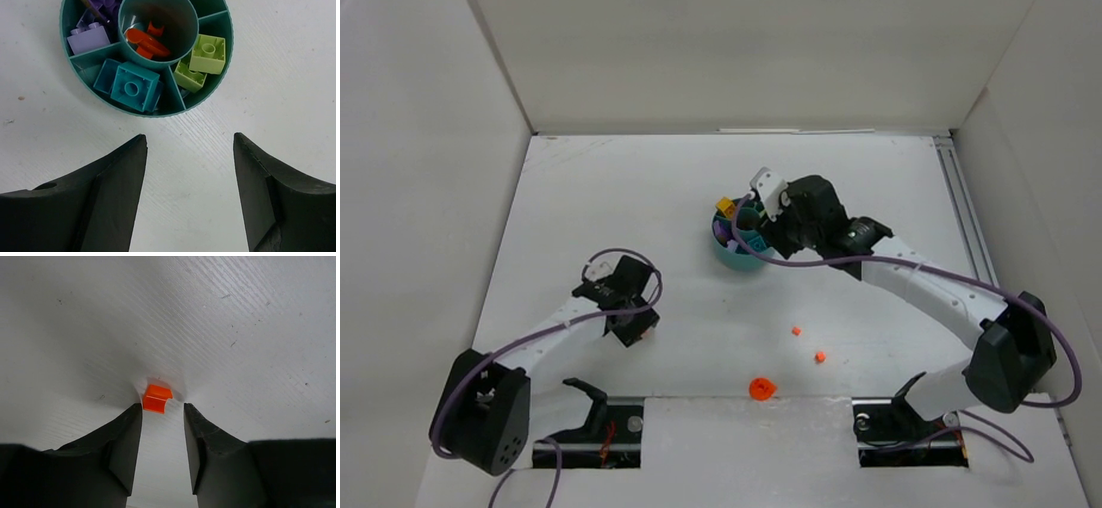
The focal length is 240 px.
the dish located at [148, 112] forward distance from tips along the gripper's axis: 5.5 cm
gripper lateral delta to the dish located at [148, 112]: Left 3.9 cm
